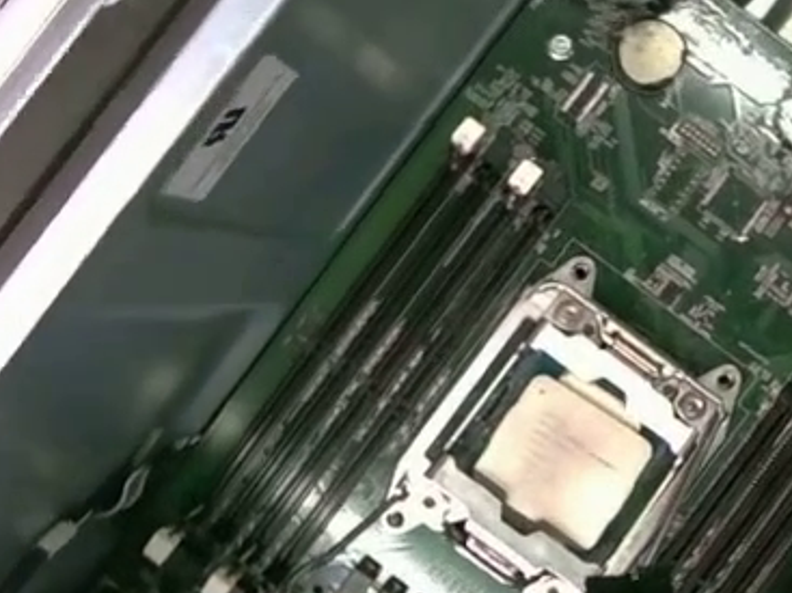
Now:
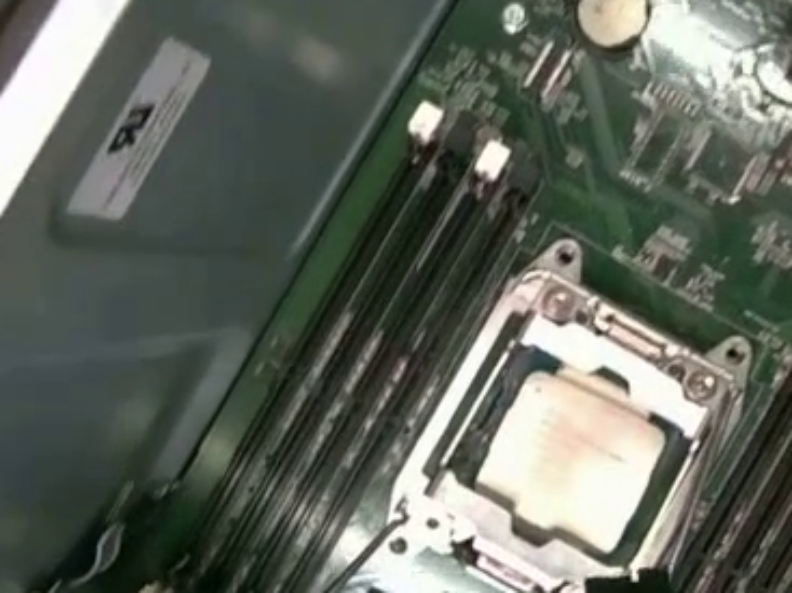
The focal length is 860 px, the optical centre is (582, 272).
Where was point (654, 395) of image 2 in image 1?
[647, 410]
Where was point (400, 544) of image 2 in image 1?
[397, 518]
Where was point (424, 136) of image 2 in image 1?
[465, 147]
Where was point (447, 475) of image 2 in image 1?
[448, 460]
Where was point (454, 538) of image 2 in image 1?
[447, 518]
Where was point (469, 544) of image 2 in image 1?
[461, 525]
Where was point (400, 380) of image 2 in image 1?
[415, 367]
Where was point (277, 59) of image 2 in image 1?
[349, 72]
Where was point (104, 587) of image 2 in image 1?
[123, 524]
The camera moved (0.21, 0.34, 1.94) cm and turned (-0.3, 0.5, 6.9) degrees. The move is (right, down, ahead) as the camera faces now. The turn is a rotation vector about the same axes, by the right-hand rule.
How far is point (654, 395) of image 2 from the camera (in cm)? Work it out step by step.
Same point in image 1: (647, 410)
Lens distortion: small
Corrected for the turn = (647, 410) rotated by (0.3, -0.5, -6.9) degrees = (655, 397)
Parallax in y = 397 - 395 = 2 px, too small to triangulate
Depth by eye ≈ 23.8 cm
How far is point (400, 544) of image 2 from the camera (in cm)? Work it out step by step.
Same point in image 1: (397, 518)
Lens distortion: small
Corrected for the turn = (397, 518) rotated by (0.3, -0.5, -6.9) degrees = (420, 534)
Parallax in x = 420 - 400 = 20 px
Pixels from centre = 420 - 582 = -162 px
Depth = (focal length · move right - pixels from centre · move ahead) / parallax = (860 · 0.21 - (-162) · 1.94) / 20 = (180.6 - (-314.28)) / 20 = 494.88 / 20 = 24.7 cm
